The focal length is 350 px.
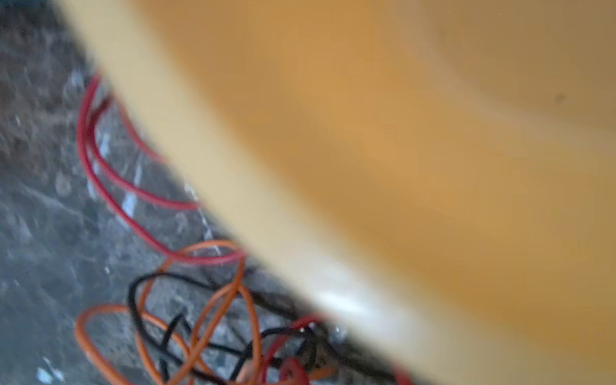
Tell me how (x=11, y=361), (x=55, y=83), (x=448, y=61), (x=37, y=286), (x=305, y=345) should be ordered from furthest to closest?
1. (x=11, y=361)
2. (x=37, y=286)
3. (x=55, y=83)
4. (x=305, y=345)
5. (x=448, y=61)

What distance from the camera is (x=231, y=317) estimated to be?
0.114 m

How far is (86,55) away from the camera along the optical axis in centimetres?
12.3

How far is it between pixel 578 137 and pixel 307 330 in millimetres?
82

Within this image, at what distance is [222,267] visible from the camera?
112 mm

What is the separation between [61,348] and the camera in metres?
0.161

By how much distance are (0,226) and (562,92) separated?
0.678ft

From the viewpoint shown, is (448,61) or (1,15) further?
(1,15)

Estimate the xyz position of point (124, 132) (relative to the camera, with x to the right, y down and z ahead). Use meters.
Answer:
(-0.058, -0.017, 0.122)

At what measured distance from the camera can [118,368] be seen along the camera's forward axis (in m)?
0.146

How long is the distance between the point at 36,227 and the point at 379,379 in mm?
146

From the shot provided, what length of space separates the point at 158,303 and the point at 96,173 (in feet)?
0.155

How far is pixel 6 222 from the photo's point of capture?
0.160 metres

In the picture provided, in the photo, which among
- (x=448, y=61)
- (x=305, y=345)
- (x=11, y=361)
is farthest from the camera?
(x=11, y=361)

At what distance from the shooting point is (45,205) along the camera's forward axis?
5.78 inches

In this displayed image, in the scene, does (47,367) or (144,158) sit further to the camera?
(47,367)

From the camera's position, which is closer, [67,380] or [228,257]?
[228,257]

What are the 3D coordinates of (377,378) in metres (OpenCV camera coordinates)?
(0.020, 0.050, 0.094)

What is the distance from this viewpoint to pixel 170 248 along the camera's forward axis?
12.1 cm

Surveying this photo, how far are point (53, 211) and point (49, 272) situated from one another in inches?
1.07

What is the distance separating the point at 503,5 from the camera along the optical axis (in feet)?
0.208

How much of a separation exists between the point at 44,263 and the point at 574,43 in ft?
0.623

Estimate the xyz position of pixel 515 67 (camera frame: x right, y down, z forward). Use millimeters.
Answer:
(39, -22, 63)
